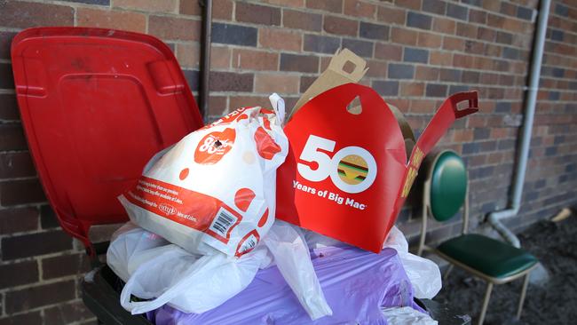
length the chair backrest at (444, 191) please 0.42 meters.
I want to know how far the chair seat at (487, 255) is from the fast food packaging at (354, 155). 1.36 meters.
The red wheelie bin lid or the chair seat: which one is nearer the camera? The red wheelie bin lid.
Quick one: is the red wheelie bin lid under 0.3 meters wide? No.
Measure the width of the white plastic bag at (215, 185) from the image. 0.35 meters.
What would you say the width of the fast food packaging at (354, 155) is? 0.30 meters.
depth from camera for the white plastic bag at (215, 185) 1.47 meters.
